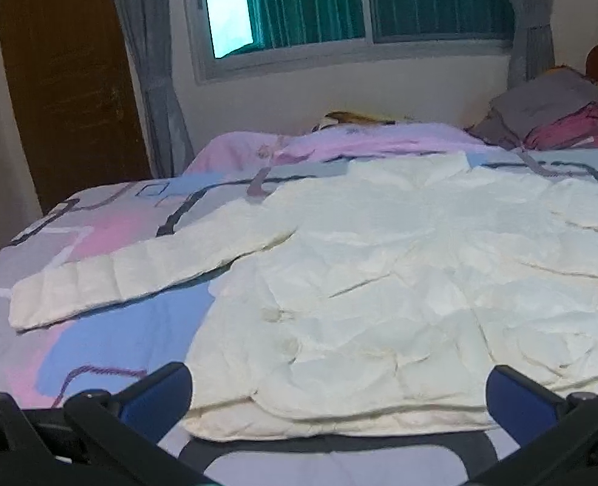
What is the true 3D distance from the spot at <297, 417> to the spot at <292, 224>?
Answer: Around 356 millimeters.
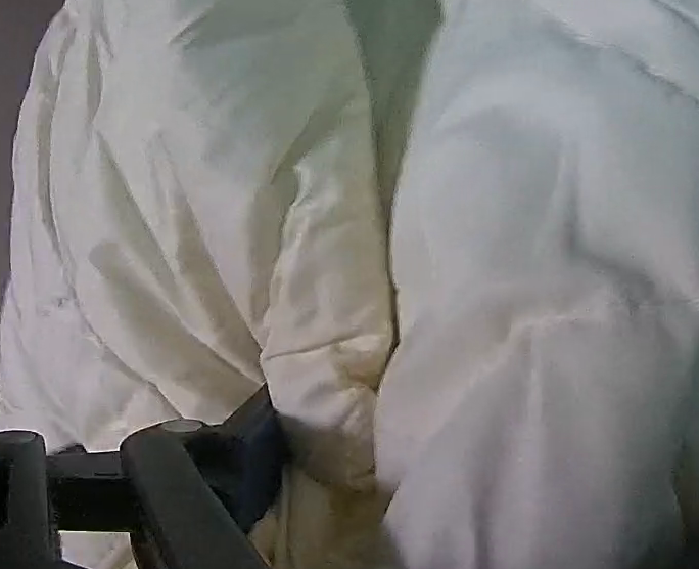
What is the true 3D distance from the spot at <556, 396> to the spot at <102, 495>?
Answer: Around 57 millimeters.
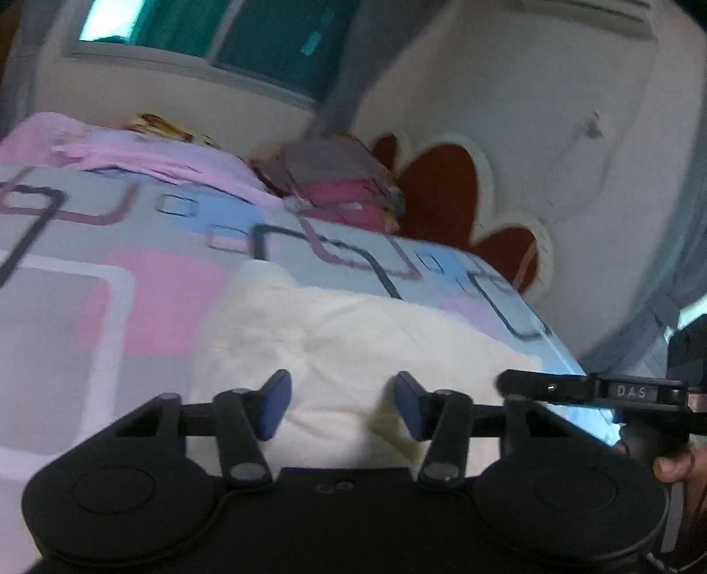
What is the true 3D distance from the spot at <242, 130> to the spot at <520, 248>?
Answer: Around 1484 millimeters.
